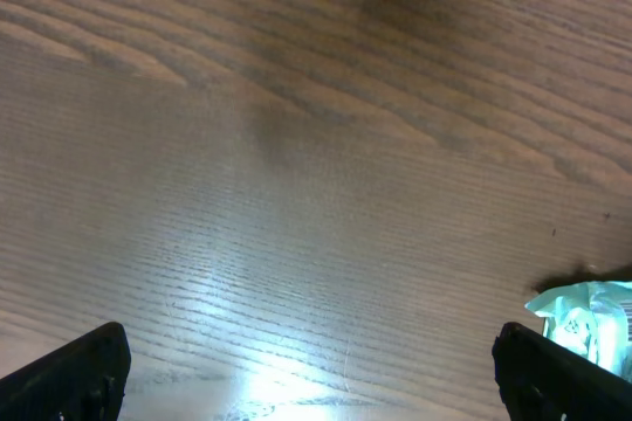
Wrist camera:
Measured sideways from the fingers, the position of the green packet near [595, 311] is 0.181 meters to the right.
In this image, the depth of the green packet near [595, 311] is roughly 0.236 meters.
